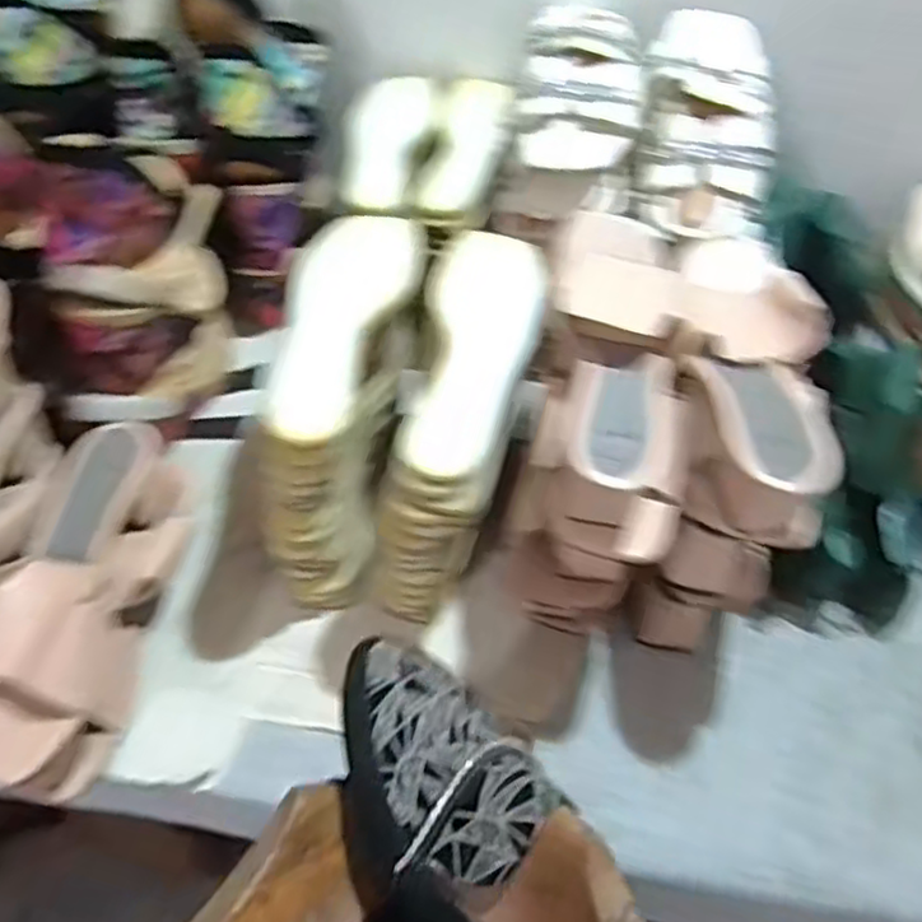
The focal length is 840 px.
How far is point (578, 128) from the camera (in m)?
0.73
